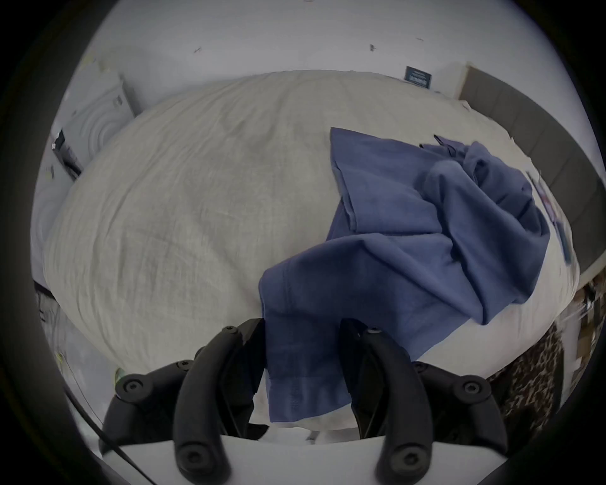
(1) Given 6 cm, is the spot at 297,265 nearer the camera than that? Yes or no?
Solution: no
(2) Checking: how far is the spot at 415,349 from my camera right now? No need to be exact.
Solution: It's 13 cm away.
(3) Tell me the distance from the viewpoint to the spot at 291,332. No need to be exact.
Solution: Roughly 13 cm.
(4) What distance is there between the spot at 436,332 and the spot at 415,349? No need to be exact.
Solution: ~3 cm
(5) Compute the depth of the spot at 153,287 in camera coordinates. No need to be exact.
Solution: The camera is 12 cm from the spot at 153,287.
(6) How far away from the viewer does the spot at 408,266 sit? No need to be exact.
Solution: The depth is 15 cm.
